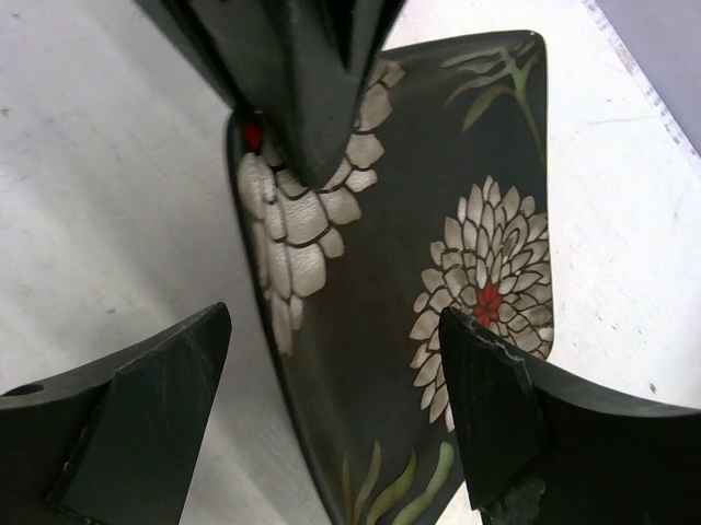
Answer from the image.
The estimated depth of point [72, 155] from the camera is 18 centimeters.
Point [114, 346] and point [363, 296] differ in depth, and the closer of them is point [363, 296].
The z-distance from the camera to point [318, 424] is 13 centimeters.
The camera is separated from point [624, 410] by 6 centimeters.
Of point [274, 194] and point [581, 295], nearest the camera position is point [274, 194].
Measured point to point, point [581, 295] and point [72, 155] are 32 centimeters apart.
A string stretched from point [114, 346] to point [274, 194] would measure 11 centimeters.
